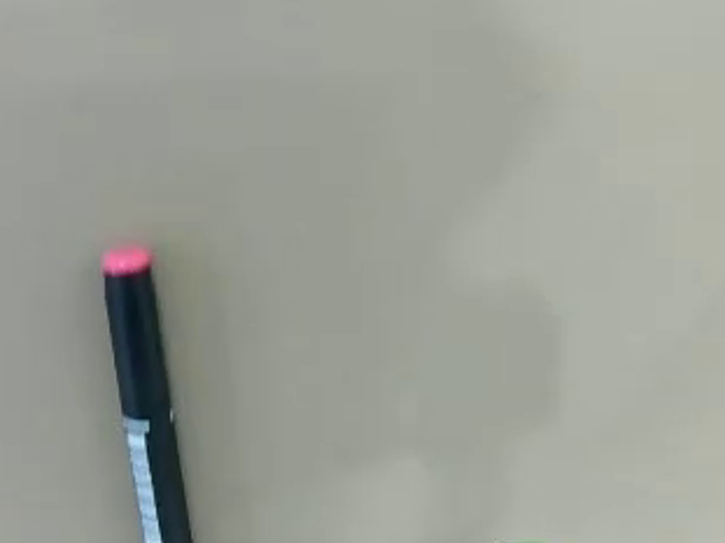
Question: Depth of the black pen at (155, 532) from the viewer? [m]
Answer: 0.170m

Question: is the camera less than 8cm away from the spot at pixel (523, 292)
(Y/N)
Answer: N

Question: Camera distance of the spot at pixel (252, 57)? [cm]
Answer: 15.2cm

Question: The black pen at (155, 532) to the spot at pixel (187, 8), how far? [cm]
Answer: 10.7cm

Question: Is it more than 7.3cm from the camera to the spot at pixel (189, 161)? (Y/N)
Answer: Y

